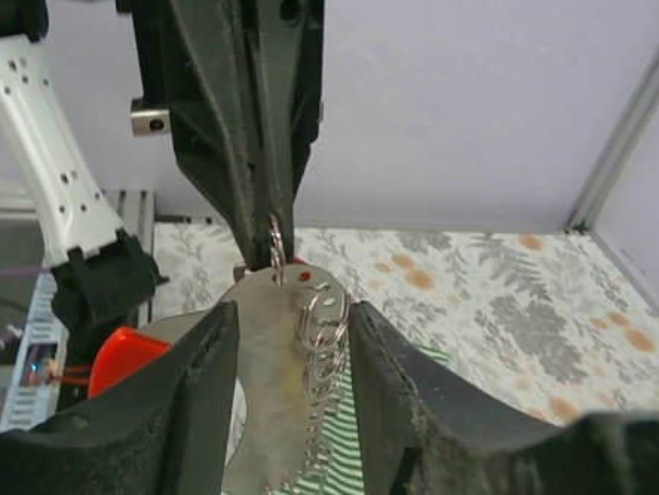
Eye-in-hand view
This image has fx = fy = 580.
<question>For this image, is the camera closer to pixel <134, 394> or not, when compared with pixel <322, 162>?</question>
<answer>yes</answer>
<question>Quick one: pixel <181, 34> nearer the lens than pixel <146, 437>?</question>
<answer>no</answer>
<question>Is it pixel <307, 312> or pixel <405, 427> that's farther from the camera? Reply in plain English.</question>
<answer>Pixel <307, 312> is the more distant one.</answer>
